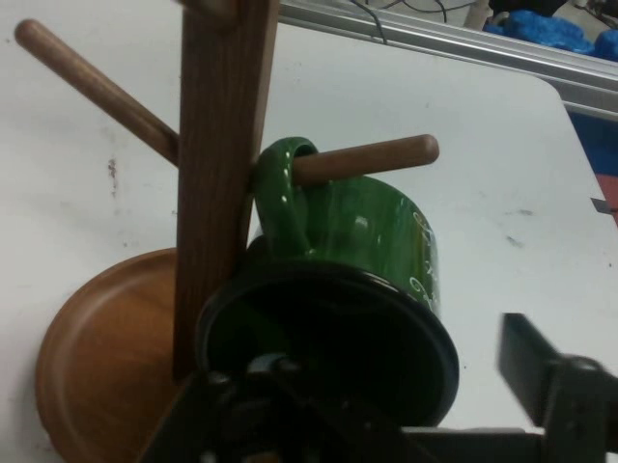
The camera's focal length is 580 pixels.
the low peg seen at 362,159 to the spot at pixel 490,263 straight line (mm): 252
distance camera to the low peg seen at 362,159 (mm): 183
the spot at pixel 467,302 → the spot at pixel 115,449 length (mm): 227
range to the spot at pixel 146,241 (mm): 362
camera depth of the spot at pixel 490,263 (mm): 406
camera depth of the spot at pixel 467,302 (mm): 376
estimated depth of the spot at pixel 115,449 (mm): 253
